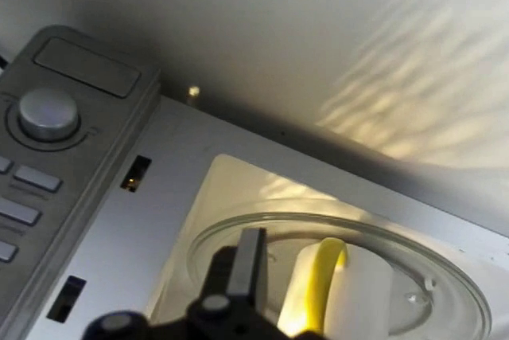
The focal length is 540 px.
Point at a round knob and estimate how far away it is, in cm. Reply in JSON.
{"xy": [49, 117], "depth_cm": 30.1}
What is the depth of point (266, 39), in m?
0.342
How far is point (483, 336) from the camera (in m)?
0.458
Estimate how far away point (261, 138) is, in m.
0.391
